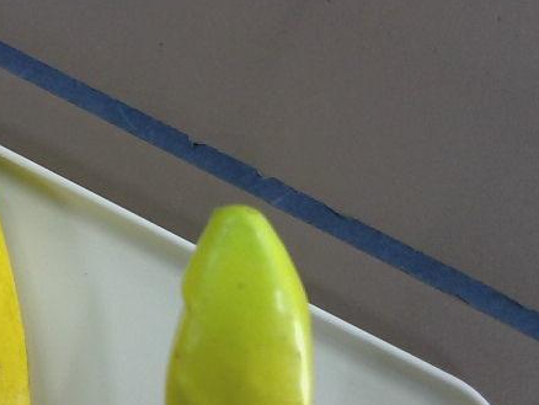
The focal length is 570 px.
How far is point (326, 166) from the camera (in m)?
0.210
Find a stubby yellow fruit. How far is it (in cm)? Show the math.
Position in the image: (239, 380)
Endpoints: (177, 333), (309, 333)
Apparent size = 309 - 177 = 132 px
Physical size ~ 3.0 cm
Depth = focal length * physical size / apparent size = 570 * 3.0 / 132 = 13.0 cm
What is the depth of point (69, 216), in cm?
21.2
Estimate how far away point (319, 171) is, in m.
0.210
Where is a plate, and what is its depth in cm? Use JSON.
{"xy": [96, 270], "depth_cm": 20.9}
